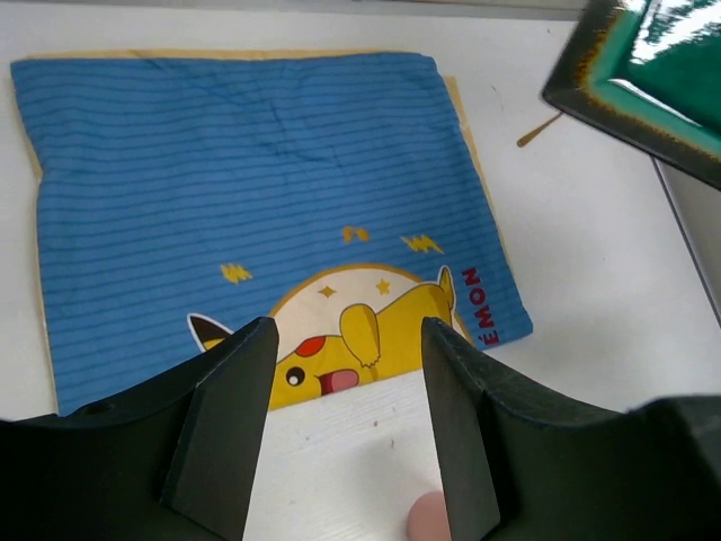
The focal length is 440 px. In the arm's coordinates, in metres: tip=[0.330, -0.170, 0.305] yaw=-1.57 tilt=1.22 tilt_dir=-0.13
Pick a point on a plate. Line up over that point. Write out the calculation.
Plate: pixel (637, 72)
Spot straight below the gripper: (254, 383)
Gap right in the image ≈ 0.217 m
Gap up in the image ≈ 0.194 m
Image right, in the arm's axes = (cos(yaw), sin(yaw)) = (cos(-1.57), sin(-1.57)) = (0.001, -1.000)
Image up, in the arm's axes = (-sin(yaw), cos(yaw)) = (1.000, 0.001)
Move = gap right × image right + gap up × image up = 0.217 × (0.001, -1.000) + 0.194 × (1.000, 0.001) = (0.194, -0.217) m
Goal = tip + move = (0.330, -0.170) + (0.194, -0.217) = (0.524, -0.387) m
Distance to move = √(0.194² + (-0.217)²) = 0.291 m
Lined up before the move (within 0.02 m)? 0.291 ≥ 0.02, so no
